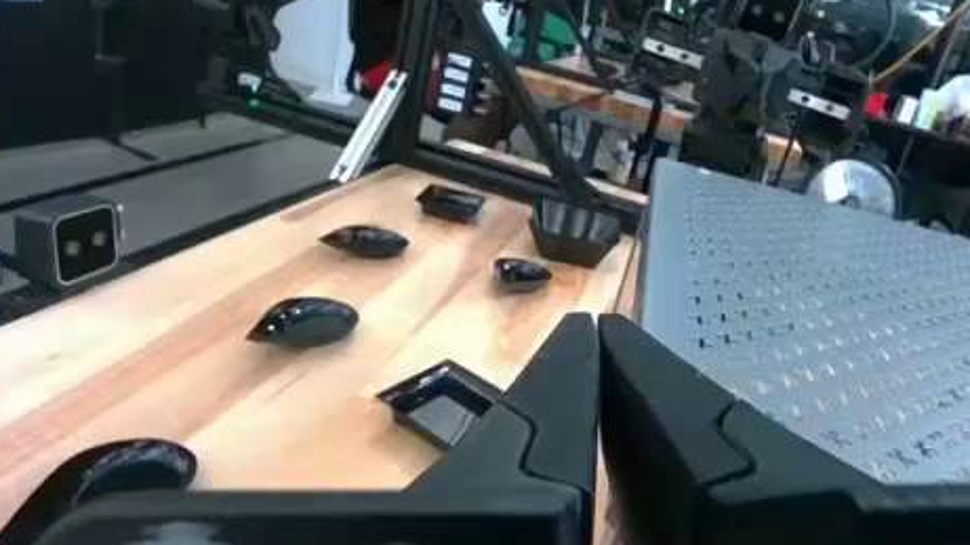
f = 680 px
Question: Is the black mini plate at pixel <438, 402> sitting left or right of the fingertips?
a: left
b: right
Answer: a

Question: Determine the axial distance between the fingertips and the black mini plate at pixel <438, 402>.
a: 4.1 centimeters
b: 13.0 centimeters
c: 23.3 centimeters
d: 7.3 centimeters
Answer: c

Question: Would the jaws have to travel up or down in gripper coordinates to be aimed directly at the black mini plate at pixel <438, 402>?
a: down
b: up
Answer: a

